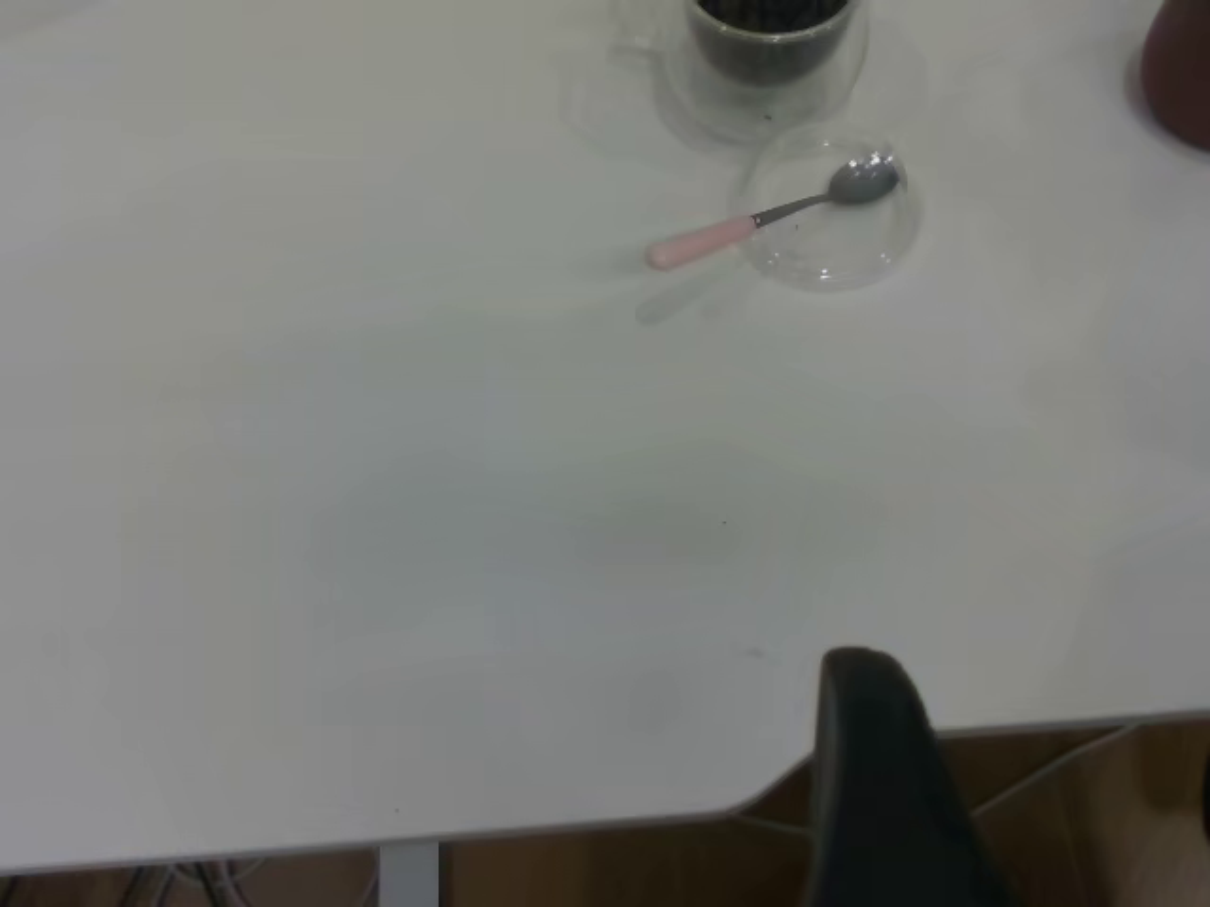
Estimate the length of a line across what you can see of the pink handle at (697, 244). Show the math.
Actual size ≈ 5.4 cm
Edges: (647, 261), (755, 226)
Size in the image = √((755 - 647)² + (261 - 226)²) = 114 px
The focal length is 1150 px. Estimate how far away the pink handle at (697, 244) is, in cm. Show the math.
Depth = focal length · actual size / size in the image = 1150 · 5.4 / 114 = 54.5 cm
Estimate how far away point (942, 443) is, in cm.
51.0
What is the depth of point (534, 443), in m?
0.517
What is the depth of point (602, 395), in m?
0.526
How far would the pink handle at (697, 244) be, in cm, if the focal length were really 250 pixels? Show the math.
Depth = focal length · actual size / size in the image = 250 · 5.4 / 114 = 11.8 cm
